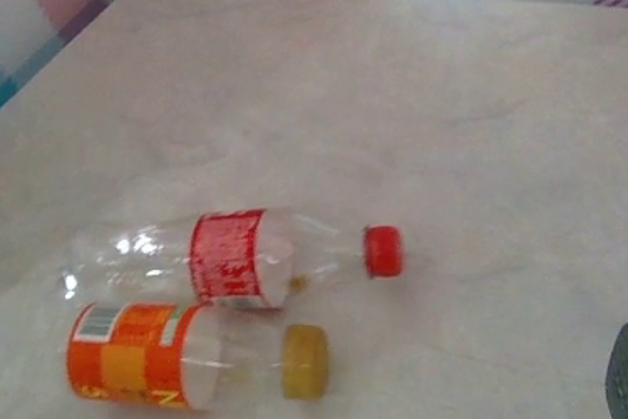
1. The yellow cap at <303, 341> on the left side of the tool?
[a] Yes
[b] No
b
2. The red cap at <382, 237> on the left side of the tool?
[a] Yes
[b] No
b
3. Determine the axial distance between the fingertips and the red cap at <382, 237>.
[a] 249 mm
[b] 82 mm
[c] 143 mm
a
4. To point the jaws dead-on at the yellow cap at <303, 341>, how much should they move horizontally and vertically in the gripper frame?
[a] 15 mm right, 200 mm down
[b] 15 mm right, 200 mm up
a
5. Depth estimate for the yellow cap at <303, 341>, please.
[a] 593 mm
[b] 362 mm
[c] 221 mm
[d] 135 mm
b
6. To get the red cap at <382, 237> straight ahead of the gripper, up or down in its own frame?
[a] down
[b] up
a
